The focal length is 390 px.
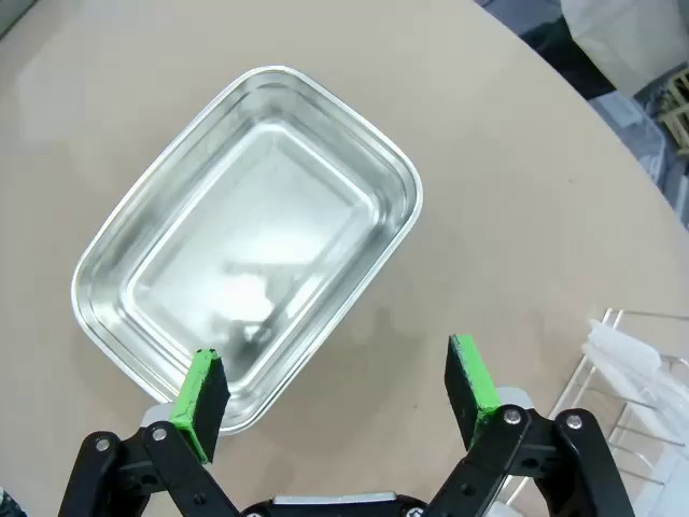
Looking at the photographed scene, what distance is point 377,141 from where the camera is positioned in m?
0.23

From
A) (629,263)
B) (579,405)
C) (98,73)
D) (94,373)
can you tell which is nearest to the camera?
(94,373)

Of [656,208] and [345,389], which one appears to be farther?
[656,208]

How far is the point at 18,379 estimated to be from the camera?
205mm

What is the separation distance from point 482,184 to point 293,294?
16.2 cm

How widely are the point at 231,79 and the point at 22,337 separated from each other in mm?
246

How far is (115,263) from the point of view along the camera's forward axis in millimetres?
227

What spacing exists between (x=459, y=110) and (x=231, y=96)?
6.80 inches

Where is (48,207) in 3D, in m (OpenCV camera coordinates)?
(-0.217, -0.042, 0.222)

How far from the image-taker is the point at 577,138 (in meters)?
0.31

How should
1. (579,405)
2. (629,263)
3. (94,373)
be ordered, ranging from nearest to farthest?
(94,373) < (579,405) < (629,263)

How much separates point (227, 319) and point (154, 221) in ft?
0.27

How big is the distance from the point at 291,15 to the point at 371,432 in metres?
0.32

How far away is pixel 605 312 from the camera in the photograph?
29.5 centimetres

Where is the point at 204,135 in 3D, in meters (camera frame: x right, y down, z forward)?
(-0.092, -0.083, 0.228)

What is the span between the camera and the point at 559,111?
30.7cm

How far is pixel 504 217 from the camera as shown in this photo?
28.1cm

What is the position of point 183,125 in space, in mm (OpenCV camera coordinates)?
(-115, -98, 244)

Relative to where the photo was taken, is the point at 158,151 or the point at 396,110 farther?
the point at 396,110

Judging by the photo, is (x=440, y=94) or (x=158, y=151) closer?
(x=158, y=151)

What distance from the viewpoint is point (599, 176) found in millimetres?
308

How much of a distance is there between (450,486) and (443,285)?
201mm

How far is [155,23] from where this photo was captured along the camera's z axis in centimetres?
24.9
